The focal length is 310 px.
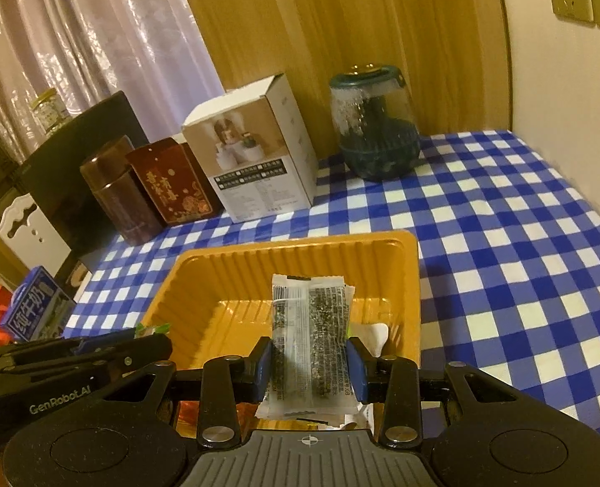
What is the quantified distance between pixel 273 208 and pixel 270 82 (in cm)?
18.8

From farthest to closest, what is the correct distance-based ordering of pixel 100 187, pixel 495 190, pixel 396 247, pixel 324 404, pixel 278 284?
pixel 100 187 → pixel 495 190 → pixel 396 247 → pixel 278 284 → pixel 324 404

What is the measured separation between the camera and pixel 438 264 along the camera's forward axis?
0.314 metres

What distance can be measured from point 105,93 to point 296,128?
1331 millimetres

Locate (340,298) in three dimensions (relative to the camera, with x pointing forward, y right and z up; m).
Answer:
(0.151, 0.020, -0.027)

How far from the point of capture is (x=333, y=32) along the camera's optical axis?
0.411 metres

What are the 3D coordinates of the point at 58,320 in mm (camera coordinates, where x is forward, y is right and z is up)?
(732, -751, -218)

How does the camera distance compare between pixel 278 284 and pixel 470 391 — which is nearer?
pixel 470 391

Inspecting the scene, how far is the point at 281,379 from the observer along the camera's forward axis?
12.8cm

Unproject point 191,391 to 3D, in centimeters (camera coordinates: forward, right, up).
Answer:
(8.1, -3.3, -4.3)

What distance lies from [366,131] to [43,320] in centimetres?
96.9

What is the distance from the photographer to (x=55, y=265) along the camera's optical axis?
112.4cm

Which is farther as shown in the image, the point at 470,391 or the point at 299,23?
the point at 299,23

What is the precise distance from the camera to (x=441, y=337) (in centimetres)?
25.1

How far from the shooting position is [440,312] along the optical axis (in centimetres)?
27.1

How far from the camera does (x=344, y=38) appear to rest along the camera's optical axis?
1.368ft

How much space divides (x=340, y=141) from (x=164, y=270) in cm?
33.6

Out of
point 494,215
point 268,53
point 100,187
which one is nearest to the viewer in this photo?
point 494,215

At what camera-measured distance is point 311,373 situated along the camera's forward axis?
0.129 metres

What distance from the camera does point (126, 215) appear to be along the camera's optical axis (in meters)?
0.511

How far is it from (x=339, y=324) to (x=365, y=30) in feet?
1.538

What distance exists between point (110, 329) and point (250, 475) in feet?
1.508

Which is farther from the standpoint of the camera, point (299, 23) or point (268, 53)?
point (268, 53)
